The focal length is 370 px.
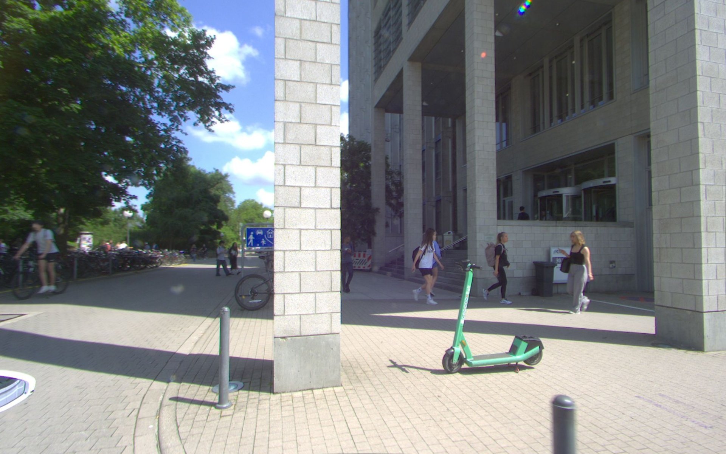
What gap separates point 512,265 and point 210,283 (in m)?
10.5

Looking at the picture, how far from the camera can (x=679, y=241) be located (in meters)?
5.10

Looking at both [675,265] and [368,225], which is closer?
[675,265]

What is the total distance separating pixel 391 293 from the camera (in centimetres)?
1112

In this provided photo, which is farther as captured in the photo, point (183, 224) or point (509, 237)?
point (183, 224)

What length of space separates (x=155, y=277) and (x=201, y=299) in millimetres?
8556

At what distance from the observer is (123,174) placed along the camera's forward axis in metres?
13.5

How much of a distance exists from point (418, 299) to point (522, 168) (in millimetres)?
9986

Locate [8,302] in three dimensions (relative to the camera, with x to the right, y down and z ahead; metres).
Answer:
(-8.01, 1.50, 8.38)

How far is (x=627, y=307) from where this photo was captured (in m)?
8.59

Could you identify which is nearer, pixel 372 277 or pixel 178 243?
pixel 372 277

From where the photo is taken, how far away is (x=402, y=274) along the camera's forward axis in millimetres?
17136

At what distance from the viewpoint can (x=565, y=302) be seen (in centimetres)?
942

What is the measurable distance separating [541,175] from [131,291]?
16.7 metres

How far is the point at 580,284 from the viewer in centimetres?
727

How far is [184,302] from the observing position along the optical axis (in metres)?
8.93

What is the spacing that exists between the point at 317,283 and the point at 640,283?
38.8ft

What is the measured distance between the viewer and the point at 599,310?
8251 millimetres

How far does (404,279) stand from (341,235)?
12467mm

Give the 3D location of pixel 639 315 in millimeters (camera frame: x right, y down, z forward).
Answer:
(5719, 1619, 7683)

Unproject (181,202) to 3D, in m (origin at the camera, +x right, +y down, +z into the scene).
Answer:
(-22.22, -3.67, 45.23)

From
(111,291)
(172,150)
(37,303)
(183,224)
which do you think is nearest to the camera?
(37,303)

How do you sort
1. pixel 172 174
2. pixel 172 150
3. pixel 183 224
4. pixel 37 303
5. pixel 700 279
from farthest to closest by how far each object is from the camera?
pixel 183 224, pixel 172 174, pixel 172 150, pixel 37 303, pixel 700 279
